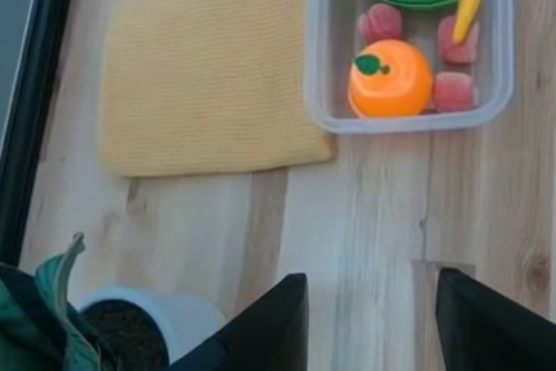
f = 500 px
Prompt: When adding a border on one side to centre the small pink toy fruit at 453,95, which side gets the border, right or left?
Response: right

Prompt: Which gripper side, left or right, should face away from the small pink toy fruit at 453,95 for a sideways push, as the camera sees it?
Response: left

